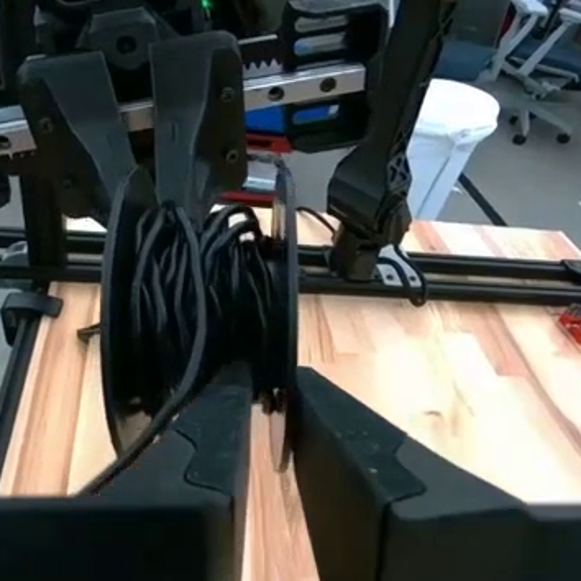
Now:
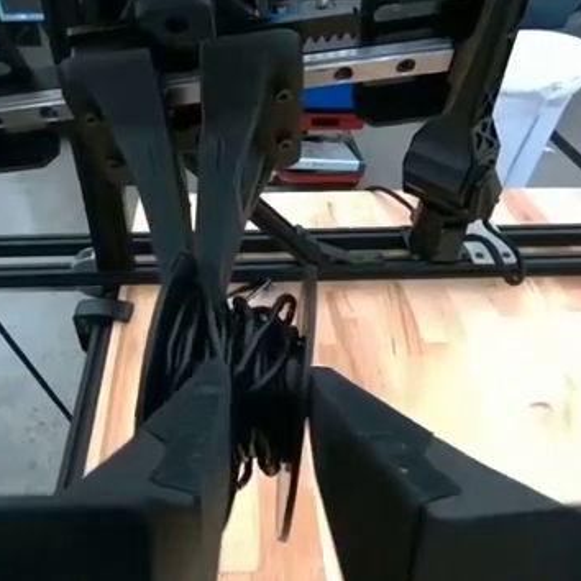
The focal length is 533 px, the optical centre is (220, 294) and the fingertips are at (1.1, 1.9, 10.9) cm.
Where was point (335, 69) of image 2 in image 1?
[268, 89]
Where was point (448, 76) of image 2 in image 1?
[367, 98]
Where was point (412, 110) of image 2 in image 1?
[337, 137]
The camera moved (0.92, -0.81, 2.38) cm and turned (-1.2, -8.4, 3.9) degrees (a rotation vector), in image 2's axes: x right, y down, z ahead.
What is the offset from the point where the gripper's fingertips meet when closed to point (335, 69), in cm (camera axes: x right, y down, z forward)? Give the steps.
Match in image 1: (268, 89)
Lens distortion: small
Without the rotation = (268, 89) rotated by (1.2, 8.4, -3.9) degrees = (334, 66)
Disparity in y = 66 − 69 = -3 px, too small to triangulate
Depth ≈ 16.3 cm
Right of the camera = (x − centre x) × depth / focal length = (335 − 220) × 16.3 / 533 = 3.5 cm
Down from the camera = (y − centre y) × depth / focal length = (69 − 294) × 16.3 / 533 = -6.9 cm
From the fingertips = (right, down, depth) − fingertips = (3.5, -6.9, 16.3) − (1.1, 1.9, 10.9) = (2.4, -8.8, 5.4) cm
Would closing now pinch that exact spot? no
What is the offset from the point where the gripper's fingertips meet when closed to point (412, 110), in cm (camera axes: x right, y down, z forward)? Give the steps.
Match in image 1: (337, 137)
Lens distortion: small
Without the rotation = (337, 137) rotated by (1.2, 8.4, -3.9) degrees = (411, 107)
Disparity in y = 107 − 110 = -3 px, too small to triangulate
Depth ≈ 18.2 cm
Right of the camera = (x − centre x) × depth / focal length = (412 − 220) × 18.2 / 533 = 6.6 cm
Down from the camera = (y − centre y) × depth / focal length = (110 − 294) × 18.2 / 533 = -6.3 cm
From the fingertips = (right, down, depth) − fingertips = (6.6, -6.3, 18.2) − (1.1, 1.9, 10.9) = (5.5, -8.2, 7.3) cm
Would closing now pinch that exact spot? no
